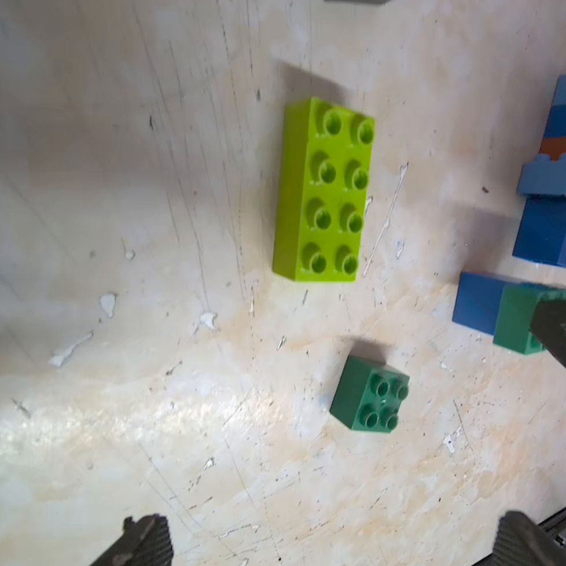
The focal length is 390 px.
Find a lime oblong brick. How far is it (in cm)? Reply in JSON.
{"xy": [325, 188], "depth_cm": 14.9}
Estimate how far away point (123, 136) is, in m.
0.12
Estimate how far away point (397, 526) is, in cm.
27.5
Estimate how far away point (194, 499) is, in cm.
17.0
